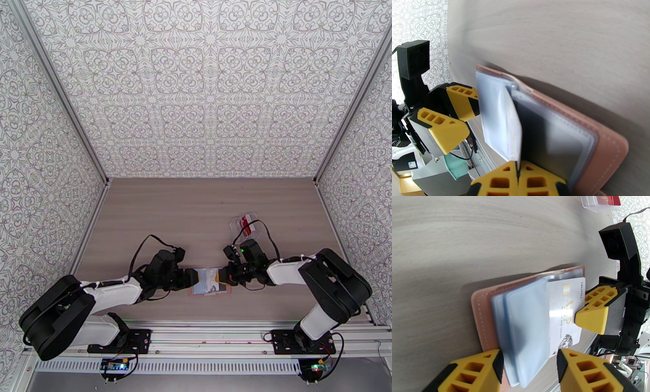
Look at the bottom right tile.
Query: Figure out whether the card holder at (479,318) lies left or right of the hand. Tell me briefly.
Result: I'd say left.
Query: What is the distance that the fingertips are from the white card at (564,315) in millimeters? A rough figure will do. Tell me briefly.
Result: About 61 millimetres.
